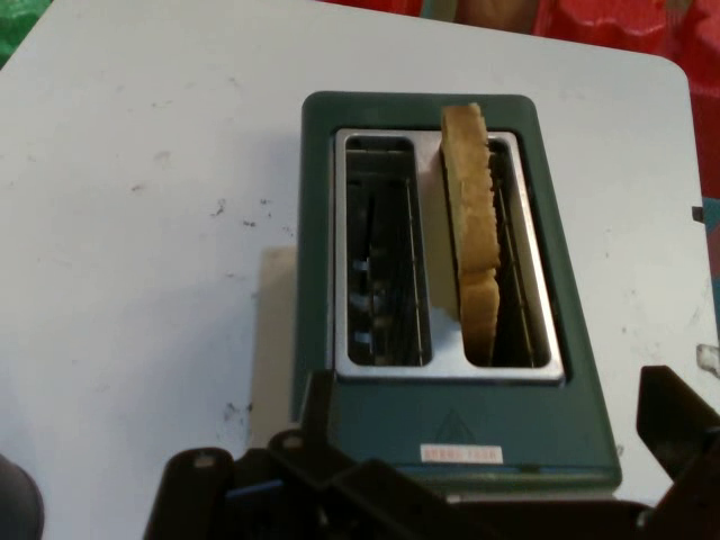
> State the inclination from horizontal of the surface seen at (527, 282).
76 deg
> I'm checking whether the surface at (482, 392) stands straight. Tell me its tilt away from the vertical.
88 deg
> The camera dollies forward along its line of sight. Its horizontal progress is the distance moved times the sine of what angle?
35 deg
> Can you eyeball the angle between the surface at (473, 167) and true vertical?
78 deg
